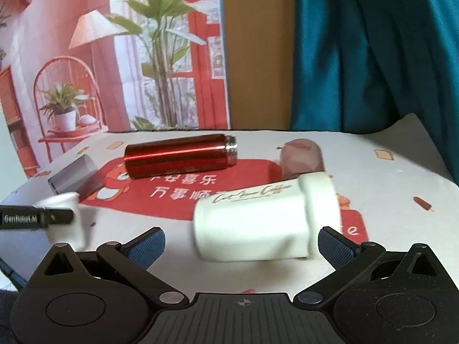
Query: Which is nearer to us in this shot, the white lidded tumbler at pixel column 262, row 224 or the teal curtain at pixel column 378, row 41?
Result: The white lidded tumbler
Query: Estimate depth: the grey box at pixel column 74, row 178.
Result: 33.7 cm
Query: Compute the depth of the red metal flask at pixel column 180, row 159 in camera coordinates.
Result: 39.4 cm
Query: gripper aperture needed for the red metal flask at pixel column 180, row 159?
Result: 6.3 cm
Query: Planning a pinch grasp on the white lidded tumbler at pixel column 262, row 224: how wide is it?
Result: 7.4 cm
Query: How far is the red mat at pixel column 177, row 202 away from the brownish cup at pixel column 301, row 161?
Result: 19.3 cm
